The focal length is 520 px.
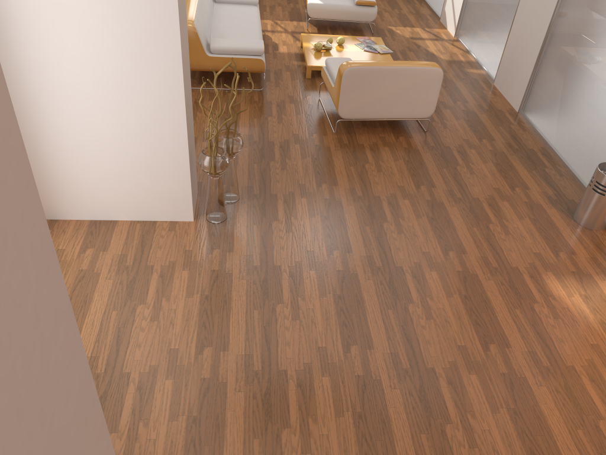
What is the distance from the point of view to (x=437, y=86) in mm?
4624

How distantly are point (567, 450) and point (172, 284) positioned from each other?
228 cm

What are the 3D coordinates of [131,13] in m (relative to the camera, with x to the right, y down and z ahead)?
(-0.91, -1.13, 2.78)

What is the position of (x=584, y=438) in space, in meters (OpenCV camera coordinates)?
(1.38, 1.04, 2.58)

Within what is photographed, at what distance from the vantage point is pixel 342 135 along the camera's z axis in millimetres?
4800

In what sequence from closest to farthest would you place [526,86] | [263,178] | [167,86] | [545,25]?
[167,86] < [263,178] < [545,25] < [526,86]

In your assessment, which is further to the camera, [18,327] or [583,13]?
[583,13]

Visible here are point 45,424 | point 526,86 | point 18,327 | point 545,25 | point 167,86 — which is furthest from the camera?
point 526,86

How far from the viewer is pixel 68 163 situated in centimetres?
331

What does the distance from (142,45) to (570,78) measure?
12.0 ft

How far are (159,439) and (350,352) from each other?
107 cm

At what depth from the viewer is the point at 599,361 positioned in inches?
116

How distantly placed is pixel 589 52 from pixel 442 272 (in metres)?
2.44

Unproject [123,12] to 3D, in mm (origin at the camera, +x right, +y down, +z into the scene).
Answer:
(-945, -1135, 2770)

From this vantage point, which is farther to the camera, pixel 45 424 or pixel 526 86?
pixel 526 86

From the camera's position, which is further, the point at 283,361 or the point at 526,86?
the point at 526,86

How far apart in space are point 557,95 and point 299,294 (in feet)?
10.7

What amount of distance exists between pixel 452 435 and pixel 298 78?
4.21 m

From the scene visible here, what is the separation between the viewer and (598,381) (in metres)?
2.85

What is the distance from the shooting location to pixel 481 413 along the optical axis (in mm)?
2641

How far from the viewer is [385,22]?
7.50m

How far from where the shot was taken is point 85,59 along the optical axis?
2.91 metres

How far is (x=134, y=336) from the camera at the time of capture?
2.86 meters
